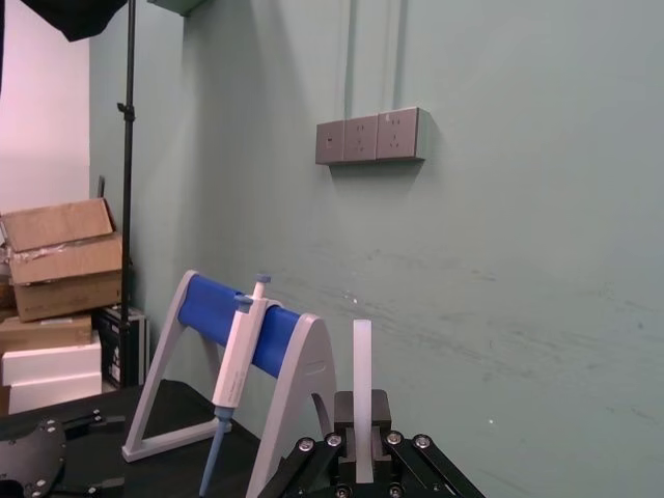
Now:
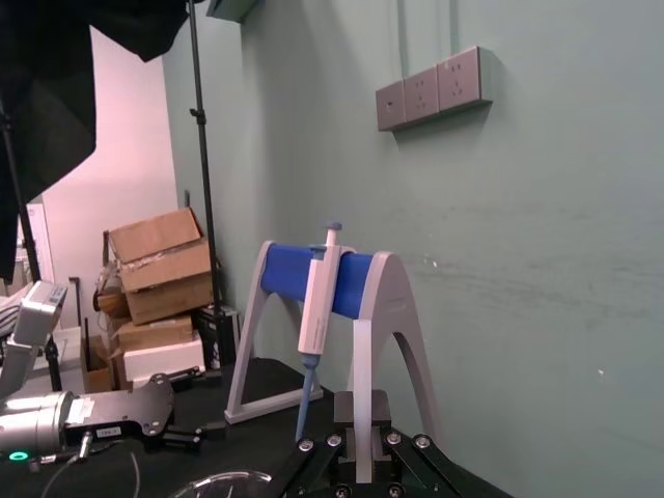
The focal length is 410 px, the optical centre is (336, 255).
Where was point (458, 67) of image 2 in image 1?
[397, 122]
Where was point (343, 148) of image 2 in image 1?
[278, 171]
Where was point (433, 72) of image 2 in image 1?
[374, 120]
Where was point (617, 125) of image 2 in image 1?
[527, 205]
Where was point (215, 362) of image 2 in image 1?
[114, 368]
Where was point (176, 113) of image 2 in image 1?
[100, 95]
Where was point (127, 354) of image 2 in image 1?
[7, 354]
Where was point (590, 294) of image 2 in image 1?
[490, 351]
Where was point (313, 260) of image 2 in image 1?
[238, 313]
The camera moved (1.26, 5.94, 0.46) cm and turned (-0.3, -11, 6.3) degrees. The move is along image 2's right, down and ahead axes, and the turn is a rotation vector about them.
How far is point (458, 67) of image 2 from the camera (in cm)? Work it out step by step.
Match in image 1: (397, 122)
Lens distortion: small
With the camera's turn undone = (397, 122) rotated by (0.3, 11, -6.3) degrees = (465, 103)
Parallax in y = 103 - 67 = 36 px
Pixels from centre = 103 - 255 = -152 px
Depth = (focal length × move down - pixels from centre × move ahead) / parallax = (410 × 5.94 - (-152) × 0.46) / 36 = (2435.4 - (-69.92)) / 36 = 2505.32 / 36 = 69.6 cm
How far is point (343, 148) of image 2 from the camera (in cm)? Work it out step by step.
Match in image 1: (278, 171)
Lens distortion: small
With the camera's turn undone = (278, 171) rotated by (0.3, 11, -6.3) degrees = (348, 172)
Parallax in y = 172 - 148 = 24 px
Pixels from centre = 172 - 255 = -83 px
Depth = (focal length × move down - pixels from centre × move ahead) / parallax = (410 × 5.94 - (-83) × 0.46) / 24 = (2435.4 - (-38.18)) / 24 = 2473.58 / 24 = 103.1 cm
